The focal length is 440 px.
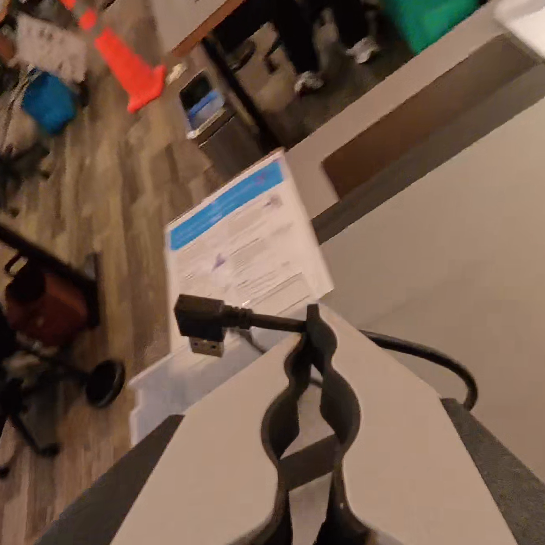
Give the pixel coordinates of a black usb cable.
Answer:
(270, 321)

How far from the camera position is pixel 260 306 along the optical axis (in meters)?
0.543

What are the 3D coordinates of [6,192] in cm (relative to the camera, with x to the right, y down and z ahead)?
(-221.9, -57.8, 416.0)

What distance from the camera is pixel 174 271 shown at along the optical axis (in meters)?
0.680

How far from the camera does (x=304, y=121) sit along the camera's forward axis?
2.299m

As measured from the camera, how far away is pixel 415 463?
0.074 m

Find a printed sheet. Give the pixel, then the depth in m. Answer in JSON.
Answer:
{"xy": [242, 239], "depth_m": 0.633}

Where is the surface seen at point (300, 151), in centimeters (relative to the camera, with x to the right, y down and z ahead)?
(4.5, -15.5, 66.9)

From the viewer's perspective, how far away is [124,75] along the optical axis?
11.169ft

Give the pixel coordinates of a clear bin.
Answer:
(169, 386)

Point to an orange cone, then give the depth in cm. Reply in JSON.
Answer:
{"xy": [123, 47], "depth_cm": 331.9}

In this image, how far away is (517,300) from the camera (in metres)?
0.377

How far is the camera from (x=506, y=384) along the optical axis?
1.118 feet

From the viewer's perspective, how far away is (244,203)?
2.209 ft
